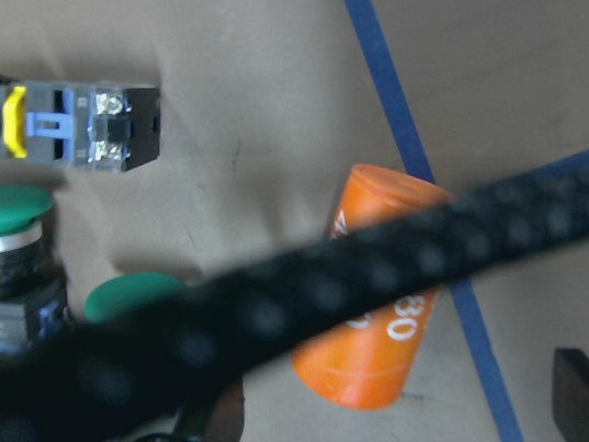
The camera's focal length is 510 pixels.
If someone said the smooth orange cylinder near (357, 364) is to the right of the domed green cap near (23, 203) in this photo, would they be wrong? -> No.
Which direction, right or left as seen by the camera, moves the domed green cap near (23, 203) horizontally farther from the smooth orange cylinder near (357, 364)? -> Left.
If the photo were read like a map with north at the top, which of the smooth orange cylinder near (357, 364) or the domed green cap near (23, 203) would be further south? -> The smooth orange cylinder.
